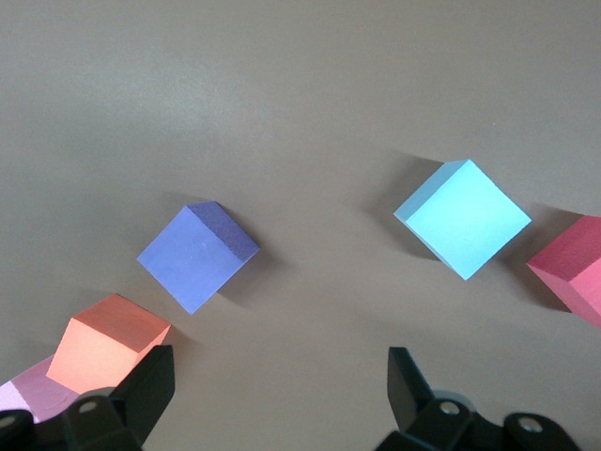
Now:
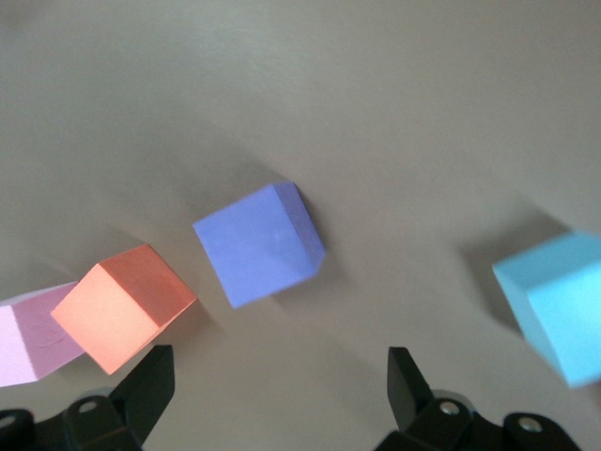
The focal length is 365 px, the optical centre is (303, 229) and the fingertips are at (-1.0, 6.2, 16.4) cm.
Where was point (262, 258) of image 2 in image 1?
[199, 266]
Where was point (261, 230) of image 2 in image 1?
[190, 244]
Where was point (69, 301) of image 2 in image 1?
[58, 358]
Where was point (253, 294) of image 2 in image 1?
[202, 297]
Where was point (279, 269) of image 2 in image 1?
[215, 270]
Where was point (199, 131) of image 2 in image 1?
[126, 185]
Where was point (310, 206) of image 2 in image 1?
[234, 215]
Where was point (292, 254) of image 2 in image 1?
[219, 254]
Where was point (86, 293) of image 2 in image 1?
[71, 346]
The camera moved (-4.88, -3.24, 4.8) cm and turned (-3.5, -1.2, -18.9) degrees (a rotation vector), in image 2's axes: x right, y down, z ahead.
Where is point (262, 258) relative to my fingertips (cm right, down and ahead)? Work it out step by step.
In image 1: (199, 266)
Lens distortion: small
With the camera's turn undone = (199, 266) rotated by (3.5, 1.2, 18.9) degrees = (205, 210)
Shift in x = 205 - 262 = -57 px
Pixels from centre = 205 - 303 = -98 px
Depth = (focal length * move right - pixels from centre * move ahead) / shift = (365 * (-4.88) - (-98) * 4.8) / (-57) = (-1781.2 - (-470.4)) / (-57) = -1310.8 / (-57) = 23.0 cm
Right of the camera = (x - centre x) * depth / focal length = (262 - 303) * 23.0 / 365 = -2.6 cm
Down from the camera = (y - centre y) * depth / focal length = (258 - 229) * 23.0 / 365 = 1.8 cm
Offset = (right, down, depth) - fingertips = (-2.6, 1.8, 23.0) - (-1.0, 6.2, 16.4) = (-1.6, -4.4, 6.6) cm
Between the fingers? no
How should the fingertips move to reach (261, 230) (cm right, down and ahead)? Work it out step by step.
In image 1: (190, 244)
Lens distortion: small
With the camera's turn undone = (190, 244) rotated by (3.5, 1.2, 18.9) degrees = (203, 186)
Shift in x = 203 - 261 = -58 px
Pixels from centre = 203 - 303 = -100 px
Depth = (focal length * move right - pixels from centre * move ahead) / shift = (365 * (-4.88) - (-100) * 4.8) / (-58) = (-1781.2 - (-480)) / (-58) = -1301.2 / (-58) = 22.4 cm
Right of the camera = (x - centre x) * depth / focal length = (261 - 303) * 22.4 / 365 = -2.6 cm
Down from the camera = (y - centre y) * depth / focal length = (230 - 229) * 22.4 / 365 = 0.1 cm
Offset = (right, down, depth) - fingertips = (-2.6, 0.1, 22.4) - (-1.0, 6.2, 16.4) = (-1.6, -6.1, 6.0) cm
Between the fingers? no
